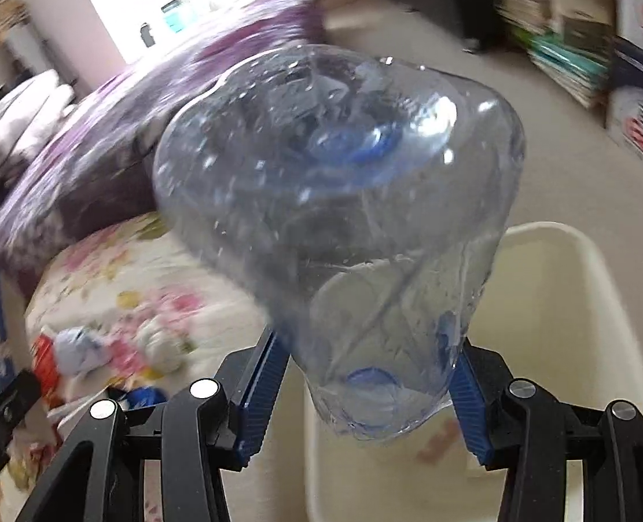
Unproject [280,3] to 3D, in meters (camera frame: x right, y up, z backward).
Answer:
(-0.133, 0.683, -0.773)

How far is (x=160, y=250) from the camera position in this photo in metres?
0.425

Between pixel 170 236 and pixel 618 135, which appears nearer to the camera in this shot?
pixel 170 236

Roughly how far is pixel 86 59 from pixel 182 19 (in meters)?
0.816

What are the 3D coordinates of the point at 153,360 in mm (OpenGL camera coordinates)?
(-149, -89, -281)

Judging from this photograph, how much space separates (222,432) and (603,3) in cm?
92.0

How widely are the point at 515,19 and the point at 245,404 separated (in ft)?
3.574

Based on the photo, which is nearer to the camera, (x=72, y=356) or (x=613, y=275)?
(x=72, y=356)

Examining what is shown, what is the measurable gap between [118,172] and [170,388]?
1.278ft

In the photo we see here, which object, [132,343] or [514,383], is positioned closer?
[514,383]

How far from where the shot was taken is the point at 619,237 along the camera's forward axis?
1.442 feet

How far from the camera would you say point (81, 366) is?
0.324m

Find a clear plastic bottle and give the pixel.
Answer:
(342,226)

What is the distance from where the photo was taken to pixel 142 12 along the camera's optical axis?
6.271 ft

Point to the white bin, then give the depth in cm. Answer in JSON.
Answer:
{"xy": [585, 319], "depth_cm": 22.8}

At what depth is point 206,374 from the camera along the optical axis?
0.286 metres

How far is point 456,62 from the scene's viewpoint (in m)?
0.939

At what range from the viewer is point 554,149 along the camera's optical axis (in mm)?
595

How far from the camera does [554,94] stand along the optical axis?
2.257 feet
